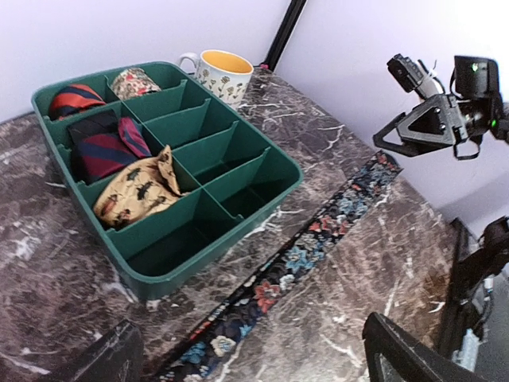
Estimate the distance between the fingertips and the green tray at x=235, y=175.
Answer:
About 24.6 cm straight-line.
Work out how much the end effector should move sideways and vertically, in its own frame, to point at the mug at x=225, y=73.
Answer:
To line the gripper up with the mug at x=225, y=73 in its own frame, it should move 3.7 cm to the left and 9.3 cm up.
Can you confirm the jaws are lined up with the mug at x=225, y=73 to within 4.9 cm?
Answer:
nope
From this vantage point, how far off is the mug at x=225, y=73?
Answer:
36.8 cm or so.
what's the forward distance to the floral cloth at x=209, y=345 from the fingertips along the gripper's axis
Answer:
8.7 cm.
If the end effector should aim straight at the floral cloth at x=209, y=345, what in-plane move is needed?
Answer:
Approximately 3.9 cm to the left and 13.8 cm down.
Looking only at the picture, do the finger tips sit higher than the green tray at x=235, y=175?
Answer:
Nope.
